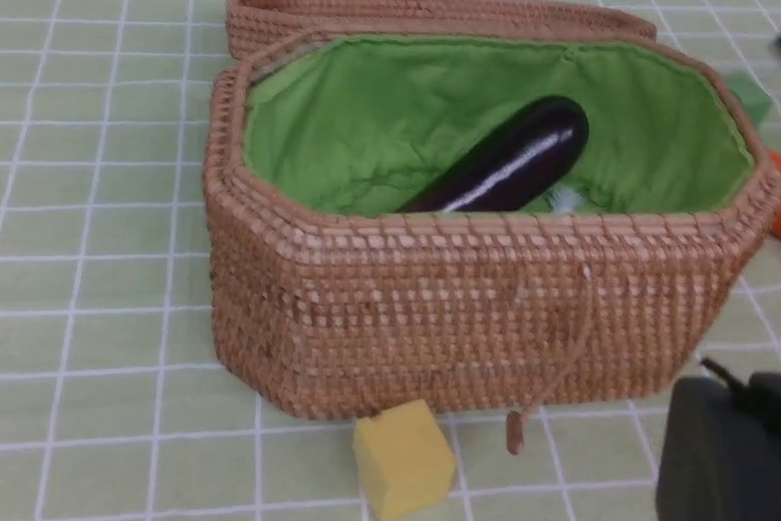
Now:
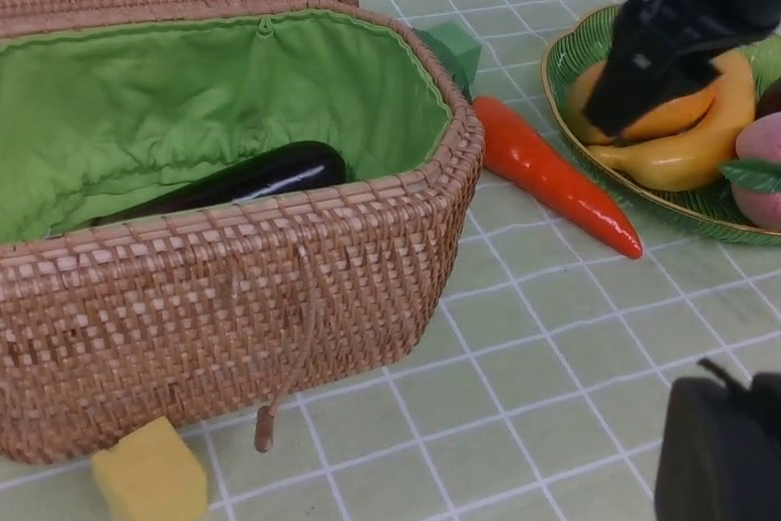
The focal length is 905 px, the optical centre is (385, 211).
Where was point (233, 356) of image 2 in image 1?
[494, 358]
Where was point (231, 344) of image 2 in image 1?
[496, 346]
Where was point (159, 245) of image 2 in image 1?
[456, 240]
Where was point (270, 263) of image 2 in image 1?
[553, 276]
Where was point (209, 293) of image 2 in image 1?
[490, 294]
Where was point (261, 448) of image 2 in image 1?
[512, 450]
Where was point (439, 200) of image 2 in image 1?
[731, 246]
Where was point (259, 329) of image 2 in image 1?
[525, 337]
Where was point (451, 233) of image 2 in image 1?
[731, 281]
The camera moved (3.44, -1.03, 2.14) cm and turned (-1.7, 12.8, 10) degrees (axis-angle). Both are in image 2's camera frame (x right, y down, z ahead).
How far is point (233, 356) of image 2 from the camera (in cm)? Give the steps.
Same point in image 1: (494, 358)
Lens distortion: small
With the camera's turn undone = (494, 358) rotated by (1.7, -12.8, -10) degrees = (313, 327)
Disparity in x = 313 - 233 = 80 px
Pixels from centre = 313 - 385 = -72 px
Depth = (focal length × move right - pixels from centre × move ahead) / disparity = (905 × 3.44 - (-72) × 2.14) / 80 = (3113.2 - (-154.08)) / 80 = 3267.28 / 80 = 40.8 cm
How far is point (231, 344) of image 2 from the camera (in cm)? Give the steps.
Same point in image 1: (496, 346)
Lens distortion: small
With the camera's turn undone = (496, 346) rotated by (1.7, -12.8, -10) degrees = (313, 315)
Disparity in x = 313 - 231 = 82 px
Pixels from centre = 313 - 385 = -72 px
Depth = (focal length × move right - pixels from centre × move ahead) / disparity = (905 × 3.44 - (-72) × 2.14) / 82 = (3113.2 - (-154.08)) / 82 = 3267.28 / 82 = 39.8 cm
